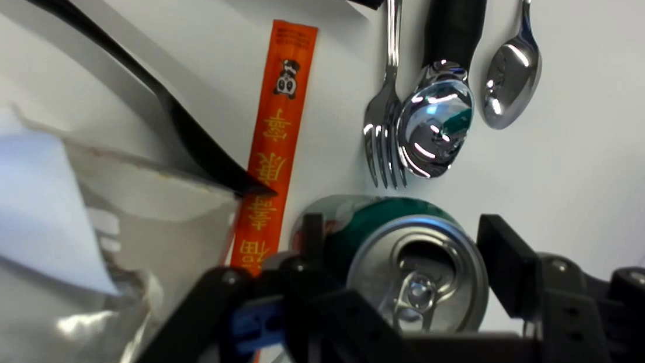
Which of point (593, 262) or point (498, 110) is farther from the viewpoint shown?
point (593, 262)

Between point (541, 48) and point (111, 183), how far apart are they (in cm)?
29.9

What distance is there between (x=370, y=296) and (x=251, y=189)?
11.5 cm

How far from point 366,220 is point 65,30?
21.6 cm

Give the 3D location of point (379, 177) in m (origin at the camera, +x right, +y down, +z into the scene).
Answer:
(0.037, -0.003, 0.282)

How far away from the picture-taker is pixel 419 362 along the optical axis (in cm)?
7.7

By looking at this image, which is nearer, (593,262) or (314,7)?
(314,7)

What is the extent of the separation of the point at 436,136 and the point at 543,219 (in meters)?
0.115

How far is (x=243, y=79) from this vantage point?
27.2 centimetres

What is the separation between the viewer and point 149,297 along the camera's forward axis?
0.128m

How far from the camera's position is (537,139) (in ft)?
1.014

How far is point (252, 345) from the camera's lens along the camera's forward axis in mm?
116

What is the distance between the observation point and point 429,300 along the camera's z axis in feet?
0.510

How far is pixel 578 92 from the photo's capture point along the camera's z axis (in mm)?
314

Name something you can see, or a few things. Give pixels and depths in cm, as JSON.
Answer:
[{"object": "orange chopstick packet", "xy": [277, 130], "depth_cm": 27.5}, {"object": "sprite can", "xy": [420, 276], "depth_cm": 15.5}, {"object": "fork", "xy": [385, 118], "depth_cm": 27.7}]

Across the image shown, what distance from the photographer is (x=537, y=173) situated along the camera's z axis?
0.310 m

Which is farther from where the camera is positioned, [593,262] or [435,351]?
[593,262]

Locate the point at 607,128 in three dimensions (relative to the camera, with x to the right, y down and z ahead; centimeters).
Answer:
(21.0, -3.9, 31.8)
